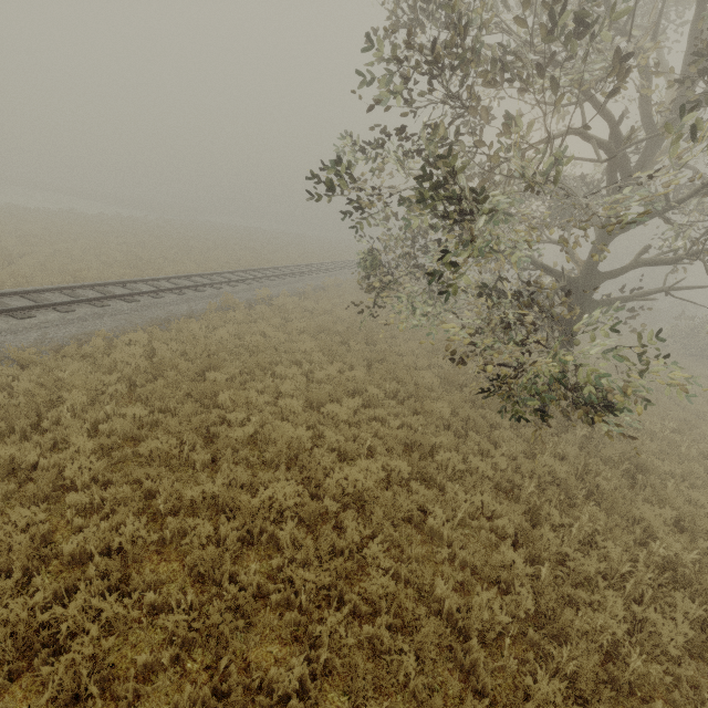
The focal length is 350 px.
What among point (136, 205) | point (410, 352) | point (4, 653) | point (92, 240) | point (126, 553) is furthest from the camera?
point (136, 205)

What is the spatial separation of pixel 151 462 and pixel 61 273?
47.1 ft

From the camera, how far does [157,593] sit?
4.40m

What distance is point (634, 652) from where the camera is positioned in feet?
15.7

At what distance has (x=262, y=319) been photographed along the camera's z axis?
49.3ft

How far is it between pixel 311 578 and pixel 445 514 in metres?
2.78

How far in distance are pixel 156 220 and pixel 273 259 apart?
17798mm

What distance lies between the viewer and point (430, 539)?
630 centimetres

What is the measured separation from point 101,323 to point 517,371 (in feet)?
38.9

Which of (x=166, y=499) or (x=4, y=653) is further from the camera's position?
(x=166, y=499)

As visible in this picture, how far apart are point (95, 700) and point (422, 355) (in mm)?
11772

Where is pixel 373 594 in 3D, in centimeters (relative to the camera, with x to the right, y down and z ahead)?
(27, 340, 501)

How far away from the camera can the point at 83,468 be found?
5.80 meters

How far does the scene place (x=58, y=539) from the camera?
16.8 ft

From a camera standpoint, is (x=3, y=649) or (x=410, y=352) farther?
(x=410, y=352)

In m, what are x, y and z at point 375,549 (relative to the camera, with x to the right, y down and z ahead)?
(0.33, 2.97, 5.38)

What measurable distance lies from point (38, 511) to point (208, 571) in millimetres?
2639

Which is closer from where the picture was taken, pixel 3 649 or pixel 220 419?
pixel 3 649

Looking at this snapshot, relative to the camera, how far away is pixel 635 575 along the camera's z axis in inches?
232

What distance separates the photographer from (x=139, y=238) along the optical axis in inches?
1047

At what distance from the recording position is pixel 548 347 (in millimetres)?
6793

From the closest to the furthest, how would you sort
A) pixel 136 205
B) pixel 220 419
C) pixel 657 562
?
pixel 657 562 < pixel 220 419 < pixel 136 205
